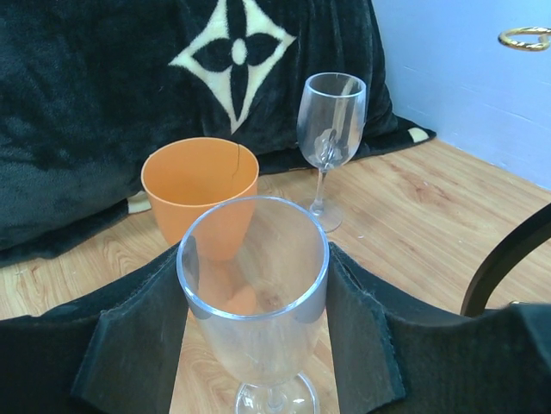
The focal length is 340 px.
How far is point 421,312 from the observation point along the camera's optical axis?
72 mm

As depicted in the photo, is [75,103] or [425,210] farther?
[425,210]

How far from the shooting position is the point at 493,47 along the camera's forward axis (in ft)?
1.556

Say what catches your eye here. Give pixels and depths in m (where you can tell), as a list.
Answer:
- orange cup (200, 191): 0.290 m
- upright clear wine glass (254, 297)

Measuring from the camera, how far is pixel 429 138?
22.98 inches

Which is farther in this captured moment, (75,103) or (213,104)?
(213,104)

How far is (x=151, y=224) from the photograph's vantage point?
0.426 metres

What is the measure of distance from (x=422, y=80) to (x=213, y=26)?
0.393 m

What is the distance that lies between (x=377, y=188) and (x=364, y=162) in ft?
0.205

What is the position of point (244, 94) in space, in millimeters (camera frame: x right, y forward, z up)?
(-32, 380, 125)

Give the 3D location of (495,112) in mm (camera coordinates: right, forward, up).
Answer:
(341, 508, 141)

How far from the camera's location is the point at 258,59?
1.223ft

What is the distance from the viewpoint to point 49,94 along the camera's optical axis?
0.992ft

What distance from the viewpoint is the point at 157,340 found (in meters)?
0.096

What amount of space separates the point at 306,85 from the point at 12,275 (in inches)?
14.73

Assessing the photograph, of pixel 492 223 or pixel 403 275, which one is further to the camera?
pixel 492 223

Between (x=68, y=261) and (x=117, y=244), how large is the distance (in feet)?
0.179

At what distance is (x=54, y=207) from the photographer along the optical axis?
34.6cm
